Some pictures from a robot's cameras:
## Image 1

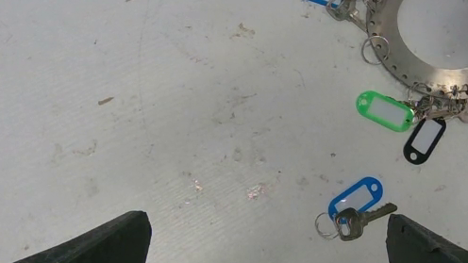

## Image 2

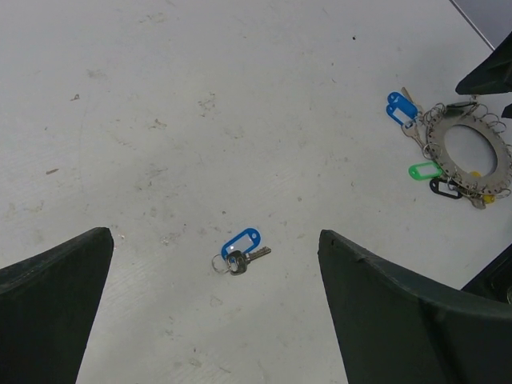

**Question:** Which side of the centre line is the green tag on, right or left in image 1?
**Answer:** right

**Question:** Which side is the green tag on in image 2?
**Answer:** right

